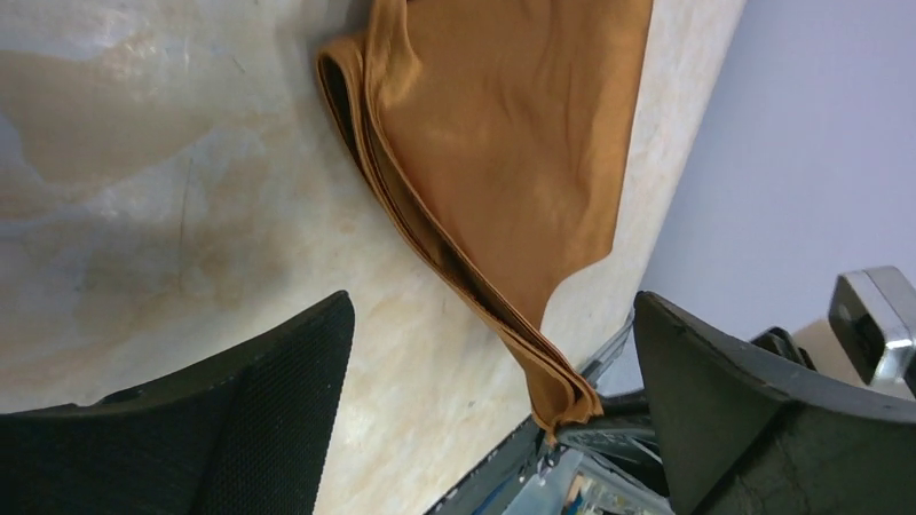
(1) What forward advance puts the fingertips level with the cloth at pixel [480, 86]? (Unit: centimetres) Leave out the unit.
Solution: 9.4
